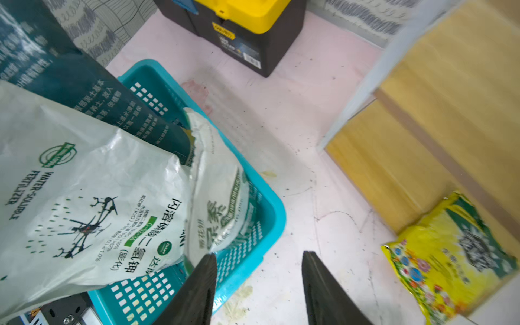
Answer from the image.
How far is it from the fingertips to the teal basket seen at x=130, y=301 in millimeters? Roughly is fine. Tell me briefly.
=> Distance is 279 mm.
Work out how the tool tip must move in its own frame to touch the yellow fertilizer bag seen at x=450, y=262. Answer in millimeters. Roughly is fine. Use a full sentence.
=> Move the gripper 244 mm right, 125 mm down and 92 mm forward.
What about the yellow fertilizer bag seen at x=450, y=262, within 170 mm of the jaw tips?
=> No
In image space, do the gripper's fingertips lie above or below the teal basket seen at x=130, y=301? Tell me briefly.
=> In the 2D image, the gripper's fingertips are above the teal basket seen at x=130, y=301.
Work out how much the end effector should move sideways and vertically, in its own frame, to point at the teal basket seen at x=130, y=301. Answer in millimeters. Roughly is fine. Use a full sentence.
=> It's 181 mm left and 196 mm down in the gripper's frame.
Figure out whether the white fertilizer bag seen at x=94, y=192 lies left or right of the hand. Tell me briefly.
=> I'm going with left.
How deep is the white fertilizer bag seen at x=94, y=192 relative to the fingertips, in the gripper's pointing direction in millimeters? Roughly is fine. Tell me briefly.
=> 78 mm.
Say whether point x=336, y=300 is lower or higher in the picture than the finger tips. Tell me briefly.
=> Point x=336, y=300 is lower in the picture.
